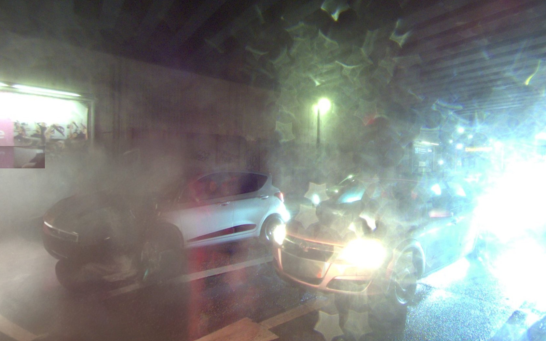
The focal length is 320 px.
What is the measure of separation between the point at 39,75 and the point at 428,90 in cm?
1611

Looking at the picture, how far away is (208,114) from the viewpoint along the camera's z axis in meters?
12.4

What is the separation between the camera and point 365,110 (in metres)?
22.0

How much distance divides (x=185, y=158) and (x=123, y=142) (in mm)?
2156

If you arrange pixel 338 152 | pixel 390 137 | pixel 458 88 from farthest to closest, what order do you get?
pixel 390 137 → pixel 338 152 → pixel 458 88

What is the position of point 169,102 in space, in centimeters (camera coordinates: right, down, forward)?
(-363, -230, 1138)

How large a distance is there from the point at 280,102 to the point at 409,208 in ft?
36.9

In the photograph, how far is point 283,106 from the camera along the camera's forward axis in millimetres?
14944

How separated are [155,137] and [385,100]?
13.2 metres

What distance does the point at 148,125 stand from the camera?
1097 centimetres

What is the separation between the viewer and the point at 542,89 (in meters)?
15.0

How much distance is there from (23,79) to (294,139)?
10252 mm

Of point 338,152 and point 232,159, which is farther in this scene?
point 338,152

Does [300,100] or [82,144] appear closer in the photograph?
[82,144]

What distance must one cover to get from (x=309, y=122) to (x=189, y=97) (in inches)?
254

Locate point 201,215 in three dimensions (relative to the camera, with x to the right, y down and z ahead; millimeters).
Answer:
(-1173, 719, 5383)

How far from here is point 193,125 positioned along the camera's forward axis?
39.4ft

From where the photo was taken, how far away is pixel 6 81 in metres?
8.04

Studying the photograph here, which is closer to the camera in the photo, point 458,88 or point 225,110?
point 225,110

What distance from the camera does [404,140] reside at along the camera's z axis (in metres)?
22.7

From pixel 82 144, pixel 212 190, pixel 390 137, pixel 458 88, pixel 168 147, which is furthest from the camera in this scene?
pixel 390 137

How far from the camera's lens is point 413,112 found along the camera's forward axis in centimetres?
2226

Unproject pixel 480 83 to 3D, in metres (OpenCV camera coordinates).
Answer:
(9.42, -3.79, 14.44)
